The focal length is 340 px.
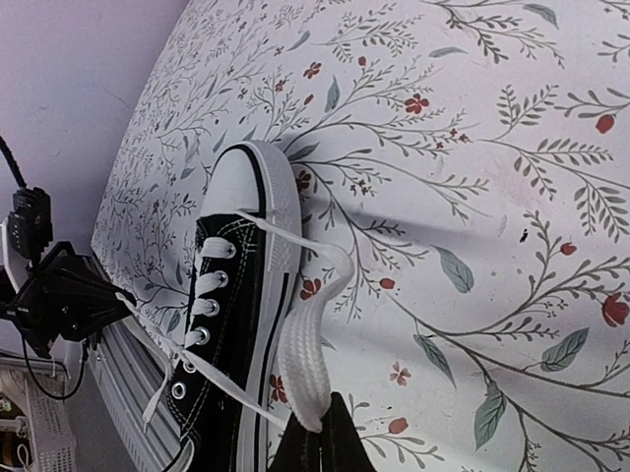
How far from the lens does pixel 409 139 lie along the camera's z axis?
17.1 centimetres

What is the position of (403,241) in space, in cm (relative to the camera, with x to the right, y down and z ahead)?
(4.2, 0.4, 16.1)

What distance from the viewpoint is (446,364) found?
132 millimetres

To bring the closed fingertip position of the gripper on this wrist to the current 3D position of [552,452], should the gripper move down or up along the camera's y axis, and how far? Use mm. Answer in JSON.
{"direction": "down", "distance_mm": 35}

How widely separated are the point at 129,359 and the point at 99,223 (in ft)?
1.167

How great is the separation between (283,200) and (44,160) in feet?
2.288

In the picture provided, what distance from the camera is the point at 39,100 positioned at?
512 millimetres

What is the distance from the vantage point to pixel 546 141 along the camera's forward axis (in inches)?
4.81

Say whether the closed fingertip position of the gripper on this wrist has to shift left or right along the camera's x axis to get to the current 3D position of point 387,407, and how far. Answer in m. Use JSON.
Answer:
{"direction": "right", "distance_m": 0.033}

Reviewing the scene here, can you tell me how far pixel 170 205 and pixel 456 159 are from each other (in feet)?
0.987

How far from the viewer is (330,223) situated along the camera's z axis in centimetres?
19.4

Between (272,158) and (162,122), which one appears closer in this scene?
(272,158)

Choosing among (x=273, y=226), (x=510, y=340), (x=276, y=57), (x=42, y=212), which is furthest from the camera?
(x=276, y=57)

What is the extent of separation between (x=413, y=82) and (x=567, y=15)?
0.334 feet

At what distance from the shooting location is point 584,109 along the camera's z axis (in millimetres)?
111

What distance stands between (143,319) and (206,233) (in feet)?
0.668

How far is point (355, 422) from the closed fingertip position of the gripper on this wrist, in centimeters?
7.5

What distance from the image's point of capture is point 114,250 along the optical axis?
0.464m

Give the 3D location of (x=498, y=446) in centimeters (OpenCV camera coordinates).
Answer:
(7.6, 8.9, 10.6)

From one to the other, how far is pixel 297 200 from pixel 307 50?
0.145 meters

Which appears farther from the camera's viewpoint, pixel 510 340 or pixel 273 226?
pixel 273 226

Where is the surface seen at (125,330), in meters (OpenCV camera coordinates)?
(-0.247, 0.125, 0.374)

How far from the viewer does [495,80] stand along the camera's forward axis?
143 mm

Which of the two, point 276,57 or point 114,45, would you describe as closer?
point 276,57

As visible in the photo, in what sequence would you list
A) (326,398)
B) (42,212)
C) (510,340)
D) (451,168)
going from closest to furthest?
(326,398), (510,340), (451,168), (42,212)

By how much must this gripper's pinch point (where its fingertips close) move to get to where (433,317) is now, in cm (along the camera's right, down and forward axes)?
(5.1, -1.5, 4.8)

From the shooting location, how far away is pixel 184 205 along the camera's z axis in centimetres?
32.4
